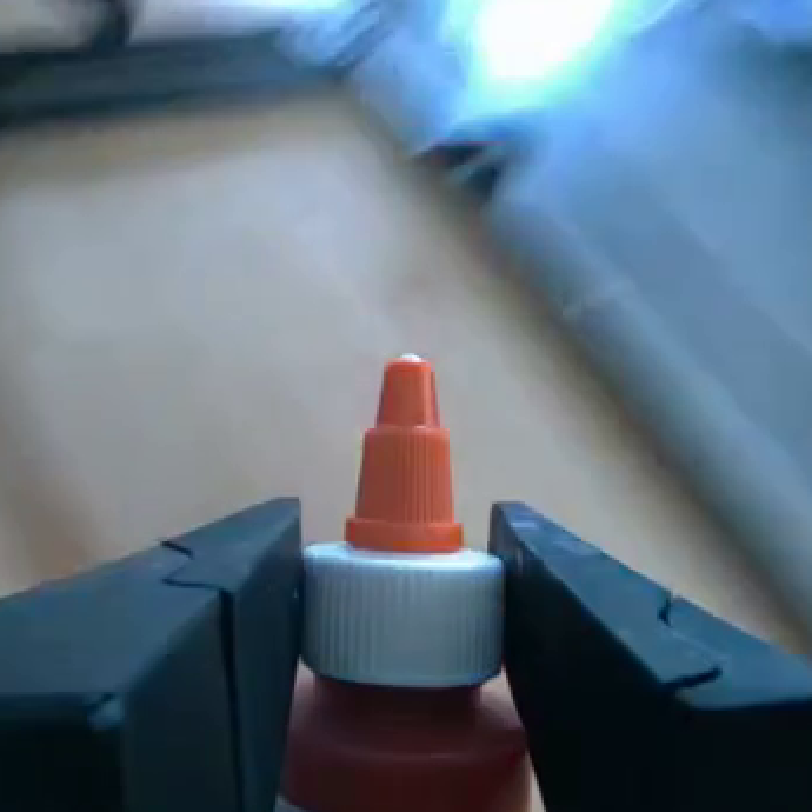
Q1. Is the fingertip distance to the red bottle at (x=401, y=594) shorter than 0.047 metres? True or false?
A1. True.

